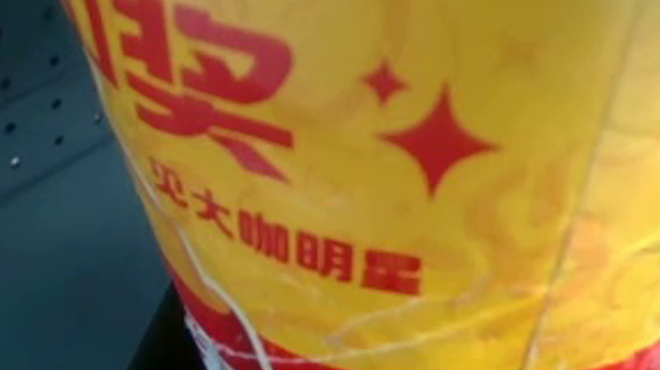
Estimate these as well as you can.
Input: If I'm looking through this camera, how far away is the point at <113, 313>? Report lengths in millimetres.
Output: The point at <113, 313> sits about 330 millimeters away.
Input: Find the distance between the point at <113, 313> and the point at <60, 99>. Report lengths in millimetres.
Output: 103 millimeters
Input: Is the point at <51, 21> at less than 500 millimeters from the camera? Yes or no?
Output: yes
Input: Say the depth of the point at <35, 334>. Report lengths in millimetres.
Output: 314 millimeters or so.
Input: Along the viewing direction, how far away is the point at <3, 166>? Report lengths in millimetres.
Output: About 343 millimeters.
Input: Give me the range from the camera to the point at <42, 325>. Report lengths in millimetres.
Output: It's 318 millimeters away.
